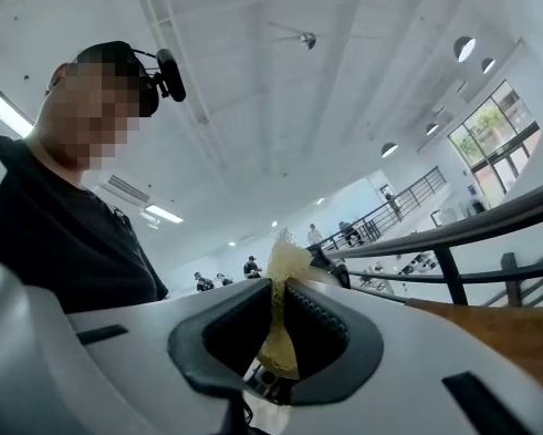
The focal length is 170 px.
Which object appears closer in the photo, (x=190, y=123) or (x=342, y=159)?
(x=190, y=123)

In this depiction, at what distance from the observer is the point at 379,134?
4673 millimetres

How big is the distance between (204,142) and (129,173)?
1559mm

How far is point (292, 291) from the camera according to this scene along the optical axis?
102 millimetres

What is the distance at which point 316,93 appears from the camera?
9.181ft

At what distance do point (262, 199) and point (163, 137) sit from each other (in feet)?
10.588

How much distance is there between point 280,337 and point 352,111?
502.3 centimetres

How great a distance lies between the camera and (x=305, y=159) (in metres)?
4.953

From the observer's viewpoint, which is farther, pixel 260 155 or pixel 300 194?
pixel 300 194

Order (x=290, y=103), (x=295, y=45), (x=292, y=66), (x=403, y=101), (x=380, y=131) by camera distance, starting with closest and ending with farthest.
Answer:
(x=295, y=45) < (x=292, y=66) < (x=290, y=103) < (x=403, y=101) < (x=380, y=131)

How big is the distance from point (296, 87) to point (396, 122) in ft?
14.448

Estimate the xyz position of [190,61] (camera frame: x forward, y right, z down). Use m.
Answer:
(1.445, -1.058, -1.929)

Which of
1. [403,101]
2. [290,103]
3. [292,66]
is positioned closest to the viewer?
[292,66]

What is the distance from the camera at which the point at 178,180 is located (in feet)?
10.979

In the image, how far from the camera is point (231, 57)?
162.4 cm

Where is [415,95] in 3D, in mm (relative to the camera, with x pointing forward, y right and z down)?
(3298, 4520, -3677)

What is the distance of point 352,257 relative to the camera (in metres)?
1.240

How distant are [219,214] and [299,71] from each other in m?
4.232

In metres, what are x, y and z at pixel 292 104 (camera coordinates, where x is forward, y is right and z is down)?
(2.868, 0.414, -2.265)

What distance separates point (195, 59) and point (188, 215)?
4010mm

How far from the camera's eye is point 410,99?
135.09 inches

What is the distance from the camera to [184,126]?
7.014ft
